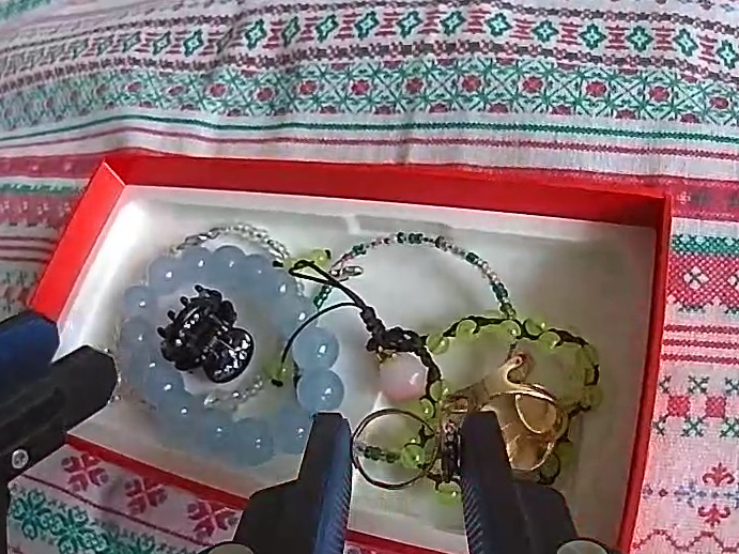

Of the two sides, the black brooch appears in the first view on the left.
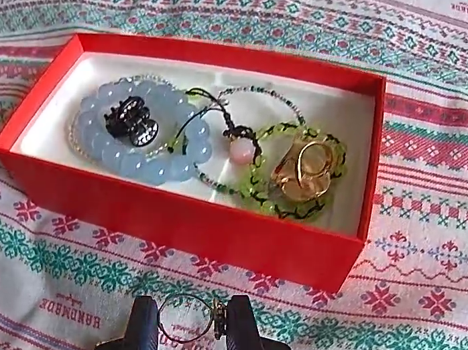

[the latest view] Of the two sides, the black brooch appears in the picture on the left.
